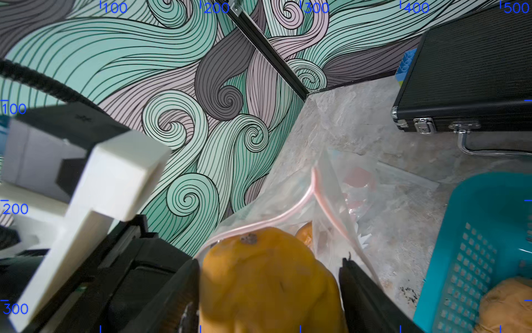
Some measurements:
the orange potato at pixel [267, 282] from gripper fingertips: 2 cm
